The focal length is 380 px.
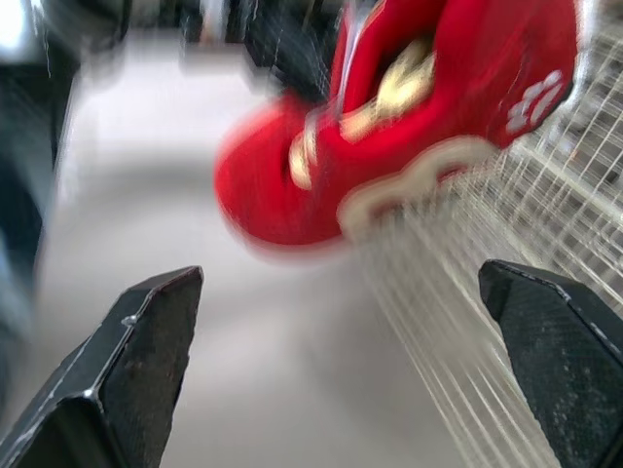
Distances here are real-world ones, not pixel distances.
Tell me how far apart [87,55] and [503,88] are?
0.988 feet

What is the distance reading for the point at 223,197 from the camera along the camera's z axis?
0.17m

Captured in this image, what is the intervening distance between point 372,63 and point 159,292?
0.261 feet

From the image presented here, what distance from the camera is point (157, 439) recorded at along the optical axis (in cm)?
7.1

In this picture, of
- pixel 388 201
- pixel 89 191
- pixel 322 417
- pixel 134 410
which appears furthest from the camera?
pixel 89 191

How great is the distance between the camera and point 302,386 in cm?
25.0

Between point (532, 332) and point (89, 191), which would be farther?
point (89, 191)

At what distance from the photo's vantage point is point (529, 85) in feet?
0.30

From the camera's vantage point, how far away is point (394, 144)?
100mm

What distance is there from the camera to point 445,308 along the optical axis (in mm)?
298

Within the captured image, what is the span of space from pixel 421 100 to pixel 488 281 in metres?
0.05

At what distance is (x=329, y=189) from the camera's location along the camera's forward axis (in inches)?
4.72

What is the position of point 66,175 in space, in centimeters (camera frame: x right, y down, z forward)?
(-26.7, -6.7, 41.4)

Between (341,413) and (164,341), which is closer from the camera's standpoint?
(164,341)

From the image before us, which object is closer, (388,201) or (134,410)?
(134,410)

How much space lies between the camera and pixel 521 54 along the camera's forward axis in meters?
0.08

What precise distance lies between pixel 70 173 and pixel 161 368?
0.43m

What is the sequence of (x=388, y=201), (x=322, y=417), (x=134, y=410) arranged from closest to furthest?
(x=134, y=410) < (x=388, y=201) < (x=322, y=417)

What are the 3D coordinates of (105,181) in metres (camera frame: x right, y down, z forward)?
(-0.219, -0.058, 0.405)

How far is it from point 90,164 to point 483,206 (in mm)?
420

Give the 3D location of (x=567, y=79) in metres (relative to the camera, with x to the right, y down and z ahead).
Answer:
(0.063, -0.038, 0.091)

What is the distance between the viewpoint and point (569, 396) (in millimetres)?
68
